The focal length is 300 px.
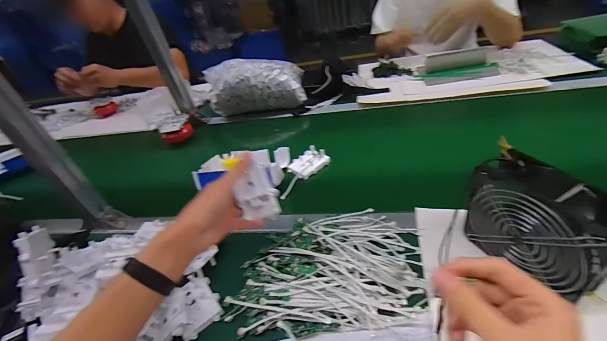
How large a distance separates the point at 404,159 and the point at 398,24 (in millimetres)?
507

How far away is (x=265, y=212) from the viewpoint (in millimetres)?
405

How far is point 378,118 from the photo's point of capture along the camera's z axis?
106.8 cm

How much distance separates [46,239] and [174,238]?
0.262 metres

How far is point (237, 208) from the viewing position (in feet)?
1.345

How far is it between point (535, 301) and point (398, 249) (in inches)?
10.33

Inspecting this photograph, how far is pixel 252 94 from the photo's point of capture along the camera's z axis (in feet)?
2.879

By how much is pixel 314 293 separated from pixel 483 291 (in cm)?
23.9

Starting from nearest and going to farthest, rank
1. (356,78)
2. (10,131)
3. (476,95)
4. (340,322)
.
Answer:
(340,322)
(10,131)
(476,95)
(356,78)

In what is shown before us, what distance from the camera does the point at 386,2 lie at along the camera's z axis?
1.130 meters

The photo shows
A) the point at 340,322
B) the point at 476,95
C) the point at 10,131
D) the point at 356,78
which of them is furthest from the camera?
the point at 356,78

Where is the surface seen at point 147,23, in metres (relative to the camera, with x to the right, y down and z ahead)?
(-0.390, -0.368, 0.748)

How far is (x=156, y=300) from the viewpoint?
32.4 cm

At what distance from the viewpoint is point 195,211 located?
35.2 centimetres

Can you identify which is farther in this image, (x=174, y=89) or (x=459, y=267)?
(x=174, y=89)

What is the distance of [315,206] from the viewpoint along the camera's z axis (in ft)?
3.474

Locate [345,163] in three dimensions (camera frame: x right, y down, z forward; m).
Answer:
(0.151, -0.024, 1.080)

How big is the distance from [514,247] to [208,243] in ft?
1.250

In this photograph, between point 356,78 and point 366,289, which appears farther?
point 356,78

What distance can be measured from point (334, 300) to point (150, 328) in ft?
0.837

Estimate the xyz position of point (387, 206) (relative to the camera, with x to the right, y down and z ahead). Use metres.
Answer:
(0.318, 0.136, 1.137)

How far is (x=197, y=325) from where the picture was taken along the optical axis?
1.396ft

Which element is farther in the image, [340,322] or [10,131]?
[10,131]
